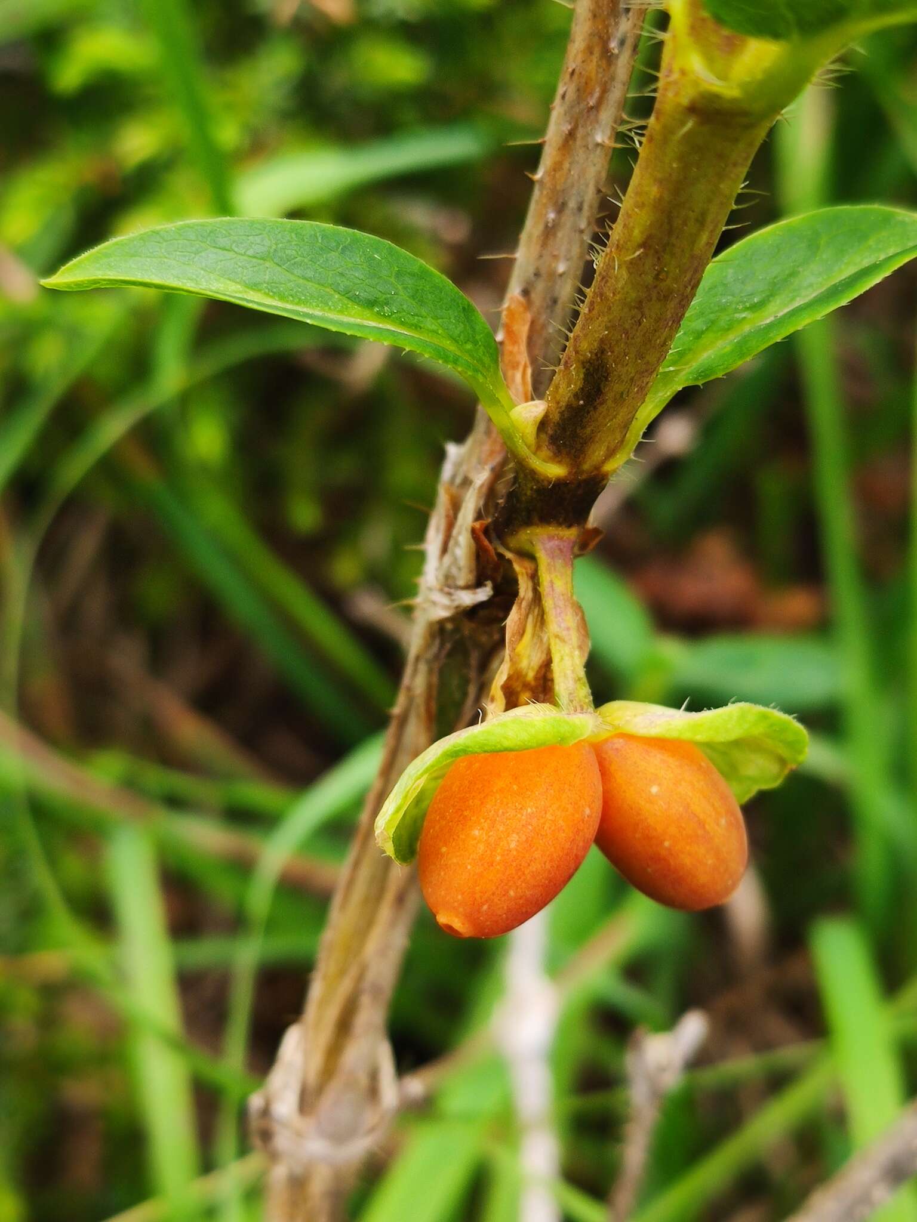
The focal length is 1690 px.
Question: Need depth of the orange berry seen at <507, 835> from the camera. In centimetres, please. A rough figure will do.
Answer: 9 cm

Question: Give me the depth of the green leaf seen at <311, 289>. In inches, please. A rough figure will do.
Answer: 4 in

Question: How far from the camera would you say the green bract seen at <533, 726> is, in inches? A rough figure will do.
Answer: 4 in

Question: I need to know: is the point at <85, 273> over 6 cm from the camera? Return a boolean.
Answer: true

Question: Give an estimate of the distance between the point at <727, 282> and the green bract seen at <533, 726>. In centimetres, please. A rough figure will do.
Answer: 3 cm

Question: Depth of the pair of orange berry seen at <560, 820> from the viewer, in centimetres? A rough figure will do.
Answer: 9 cm

